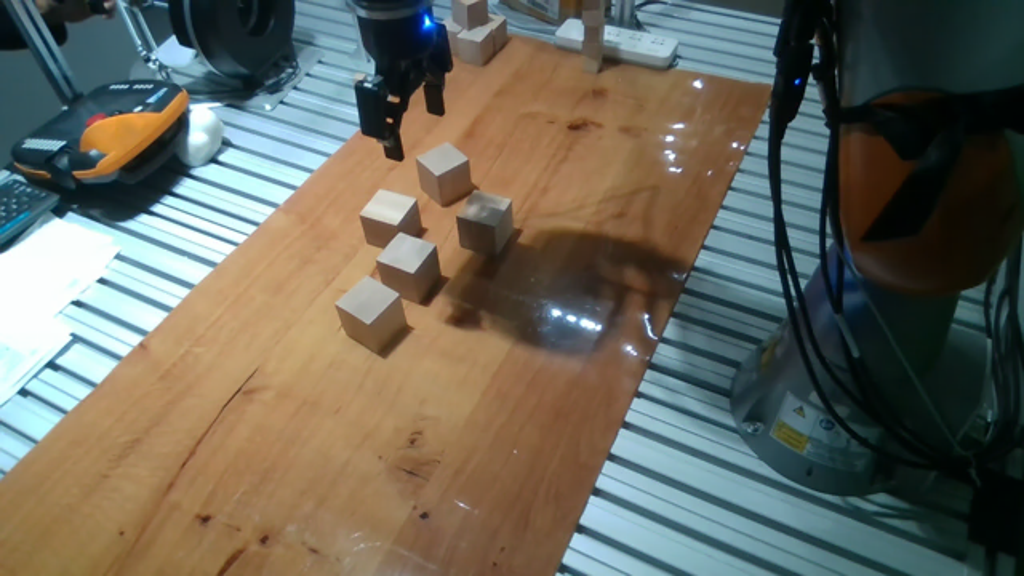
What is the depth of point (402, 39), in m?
0.709
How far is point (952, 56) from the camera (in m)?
0.447
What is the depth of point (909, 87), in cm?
46.4
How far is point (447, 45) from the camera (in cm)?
81.1
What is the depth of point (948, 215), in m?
0.475
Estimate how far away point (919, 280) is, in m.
0.502
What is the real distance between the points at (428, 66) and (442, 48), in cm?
4.6
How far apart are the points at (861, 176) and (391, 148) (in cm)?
47.0
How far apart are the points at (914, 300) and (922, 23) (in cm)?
18.5
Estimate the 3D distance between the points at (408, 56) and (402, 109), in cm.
5.8
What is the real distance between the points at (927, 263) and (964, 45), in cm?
13.9
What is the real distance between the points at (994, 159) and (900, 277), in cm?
9.5
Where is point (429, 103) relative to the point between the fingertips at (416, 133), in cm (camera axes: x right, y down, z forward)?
1.3, -3.9, 1.8
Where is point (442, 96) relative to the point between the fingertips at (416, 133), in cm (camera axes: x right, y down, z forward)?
2.9, -4.3, 0.4
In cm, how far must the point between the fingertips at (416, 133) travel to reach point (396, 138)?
5.8
